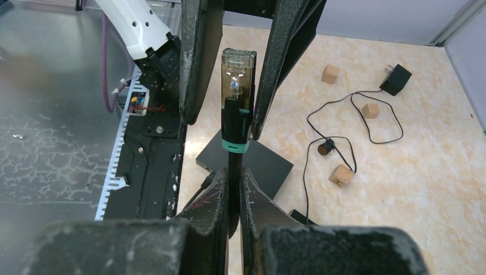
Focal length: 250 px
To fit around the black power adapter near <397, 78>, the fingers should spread 46mm.
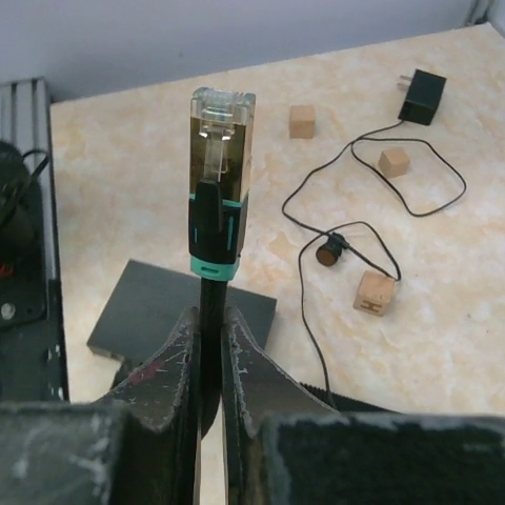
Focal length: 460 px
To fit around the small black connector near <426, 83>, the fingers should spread 43mm.
